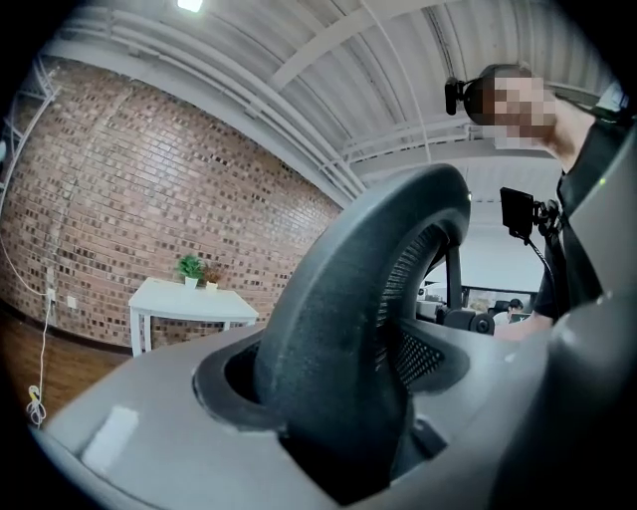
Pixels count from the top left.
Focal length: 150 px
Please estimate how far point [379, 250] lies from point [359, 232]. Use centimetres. 1.5
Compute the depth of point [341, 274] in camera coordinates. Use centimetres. 6.6
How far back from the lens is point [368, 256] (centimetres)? 7.0
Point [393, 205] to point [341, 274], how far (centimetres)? 4.3
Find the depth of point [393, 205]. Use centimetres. 6.8
